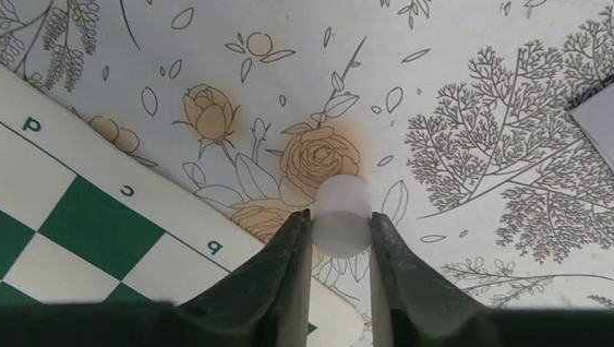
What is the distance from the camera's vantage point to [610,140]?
0.138 m

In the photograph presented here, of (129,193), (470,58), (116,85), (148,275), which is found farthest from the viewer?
(148,275)

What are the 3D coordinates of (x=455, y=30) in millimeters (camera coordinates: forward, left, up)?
(130, -43, 41)

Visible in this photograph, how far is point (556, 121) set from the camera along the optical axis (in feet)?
0.459

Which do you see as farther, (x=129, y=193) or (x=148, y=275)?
(x=148, y=275)

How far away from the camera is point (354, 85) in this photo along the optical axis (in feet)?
0.470

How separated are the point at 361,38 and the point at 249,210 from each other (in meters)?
0.075

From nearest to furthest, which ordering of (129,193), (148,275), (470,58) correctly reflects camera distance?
(470,58), (129,193), (148,275)

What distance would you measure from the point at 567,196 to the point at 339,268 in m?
0.087

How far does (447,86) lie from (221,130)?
7.4cm

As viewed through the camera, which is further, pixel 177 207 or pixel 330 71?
pixel 177 207

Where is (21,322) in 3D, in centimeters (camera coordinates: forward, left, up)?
(3.5, 2.0, -1.1)

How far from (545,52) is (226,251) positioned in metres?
0.131

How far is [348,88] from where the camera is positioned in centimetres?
14.4

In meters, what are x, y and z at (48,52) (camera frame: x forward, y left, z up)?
(0.152, 0.080, 0.038)

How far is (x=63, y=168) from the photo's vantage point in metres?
0.174

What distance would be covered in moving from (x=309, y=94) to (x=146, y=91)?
0.052 metres

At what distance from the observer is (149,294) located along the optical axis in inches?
8.00

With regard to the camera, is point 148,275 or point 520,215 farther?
point 148,275

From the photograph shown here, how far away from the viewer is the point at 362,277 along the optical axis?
0.184 m

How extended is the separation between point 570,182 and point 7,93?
7.45 inches

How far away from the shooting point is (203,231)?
0.593 feet

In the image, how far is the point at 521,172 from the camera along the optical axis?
0.151 meters
